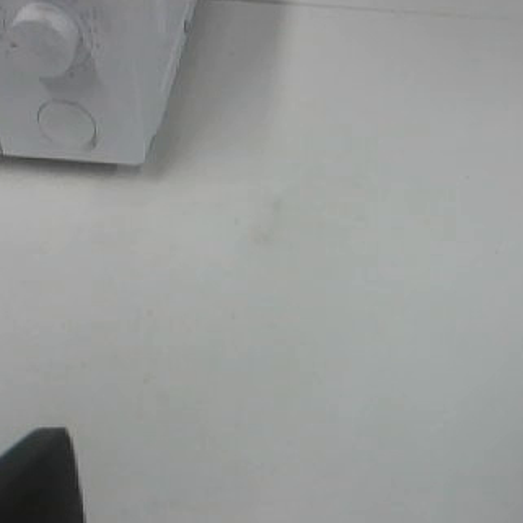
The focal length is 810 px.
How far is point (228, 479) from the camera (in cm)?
39.5
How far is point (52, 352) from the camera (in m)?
0.44
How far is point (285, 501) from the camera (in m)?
0.39
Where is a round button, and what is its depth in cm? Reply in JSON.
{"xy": [65, 123], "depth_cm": 49.8}
